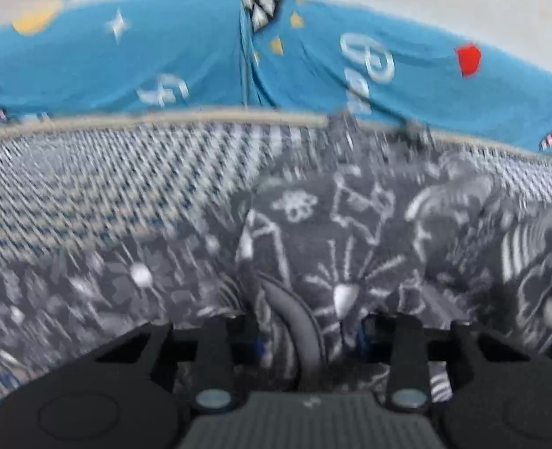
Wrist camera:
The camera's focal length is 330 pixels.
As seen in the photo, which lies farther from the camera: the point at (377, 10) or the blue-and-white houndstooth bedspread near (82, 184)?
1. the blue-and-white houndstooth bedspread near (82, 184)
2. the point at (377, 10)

2

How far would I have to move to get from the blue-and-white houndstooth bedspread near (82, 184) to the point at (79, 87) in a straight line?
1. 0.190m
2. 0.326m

1

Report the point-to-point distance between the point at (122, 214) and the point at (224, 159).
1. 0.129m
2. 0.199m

1

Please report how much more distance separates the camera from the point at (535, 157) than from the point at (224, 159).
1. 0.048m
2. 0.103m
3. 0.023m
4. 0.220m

2

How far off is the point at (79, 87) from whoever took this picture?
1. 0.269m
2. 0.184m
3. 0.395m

3

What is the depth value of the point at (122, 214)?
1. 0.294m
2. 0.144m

1

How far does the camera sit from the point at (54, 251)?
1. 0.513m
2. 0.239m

2

